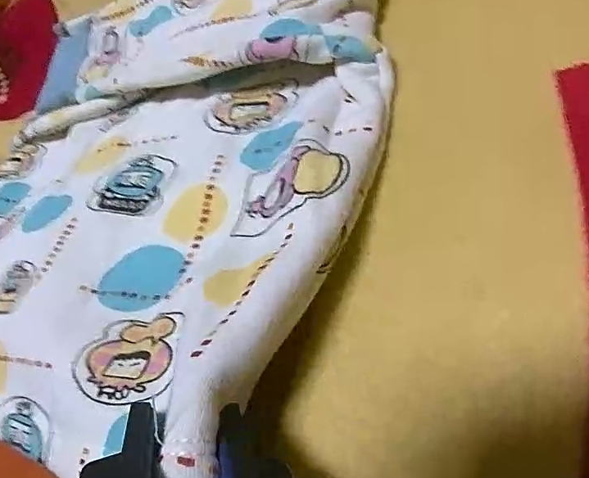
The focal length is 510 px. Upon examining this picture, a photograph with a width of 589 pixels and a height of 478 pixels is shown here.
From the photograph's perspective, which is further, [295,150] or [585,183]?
[295,150]

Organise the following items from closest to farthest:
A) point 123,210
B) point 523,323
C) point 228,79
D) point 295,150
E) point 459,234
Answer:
point 523,323, point 459,234, point 295,150, point 123,210, point 228,79

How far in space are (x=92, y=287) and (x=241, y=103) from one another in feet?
0.325

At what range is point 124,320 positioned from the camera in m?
0.155

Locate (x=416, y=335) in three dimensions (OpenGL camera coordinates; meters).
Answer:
(0.033, -0.025, -0.131)

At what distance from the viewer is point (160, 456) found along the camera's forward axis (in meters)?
0.100

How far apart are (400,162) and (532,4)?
0.094 metres

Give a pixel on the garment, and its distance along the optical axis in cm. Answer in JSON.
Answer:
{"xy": [153, 213], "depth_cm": 19.1}

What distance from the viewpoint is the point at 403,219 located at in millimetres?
153

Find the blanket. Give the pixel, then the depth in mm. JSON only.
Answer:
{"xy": [555, 255], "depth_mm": 126}

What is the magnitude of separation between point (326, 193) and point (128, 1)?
221 mm

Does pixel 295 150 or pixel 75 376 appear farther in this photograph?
pixel 295 150

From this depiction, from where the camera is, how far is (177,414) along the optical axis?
108 mm

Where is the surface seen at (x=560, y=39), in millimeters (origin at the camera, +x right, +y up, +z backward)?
(105, 76, -162)

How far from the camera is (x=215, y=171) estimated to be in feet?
0.625

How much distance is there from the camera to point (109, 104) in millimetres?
260

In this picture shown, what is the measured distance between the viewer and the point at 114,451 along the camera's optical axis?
0.121 metres

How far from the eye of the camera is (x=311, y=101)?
0.185m

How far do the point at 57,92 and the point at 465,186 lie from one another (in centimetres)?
25.4
